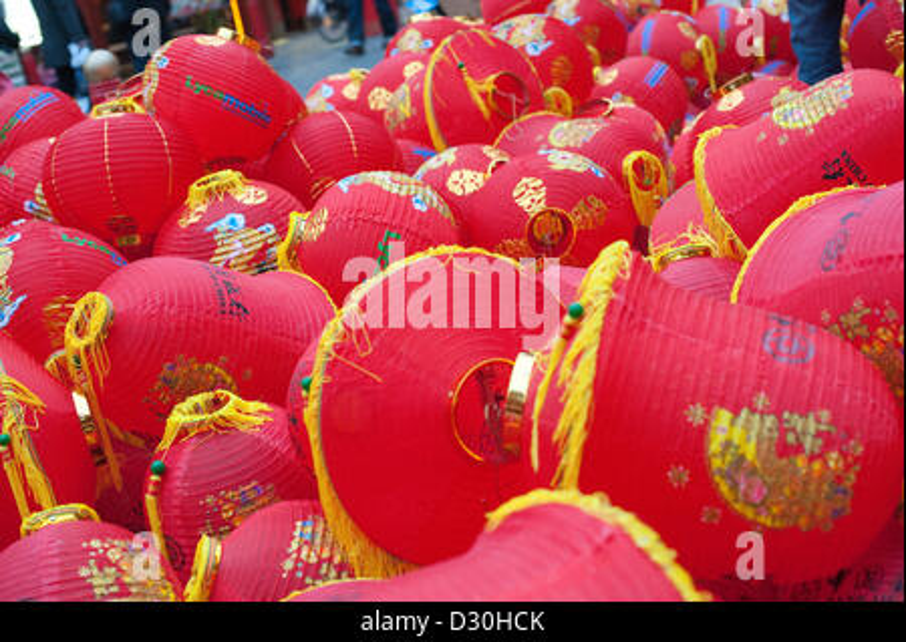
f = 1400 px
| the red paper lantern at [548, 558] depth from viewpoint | 1.197 m |
